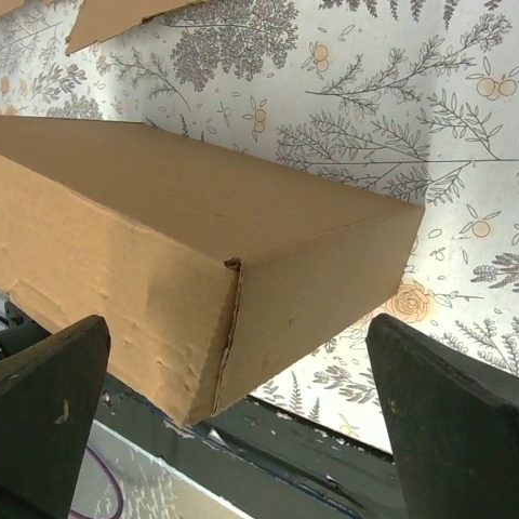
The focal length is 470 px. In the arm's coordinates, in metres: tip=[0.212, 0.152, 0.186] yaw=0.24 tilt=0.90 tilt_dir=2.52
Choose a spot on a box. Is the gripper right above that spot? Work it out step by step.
Box: at (230, 256)
Going straight down, the gripper lands at: (256, 314)
Offset right in the picture ≈ -0.004 m
Offset up in the picture ≈ 0.021 m
Picture right, in the arm's axes = (cos(yaw), sin(yaw)) = (cos(0.24), sin(0.24)) = (0.971, 0.238)
Picture up, in the arm's axes = (-sin(yaw), cos(yaw)) = (-0.238, 0.971)
Move = offset right × picture right + offset up × picture up = -0.004 × (0.971, 0.238) + 0.021 × (-0.238, 0.971) = (-0.009, 0.019) m
Goal = tip + move = (0.212, 0.152) + (-0.009, 0.019) = (0.203, 0.171) m
Distance to move = √((-0.009)² + 0.019²) = 0.021 m
Lined up (within 0.02 m)? 0.021 ≥ 0.02, so no
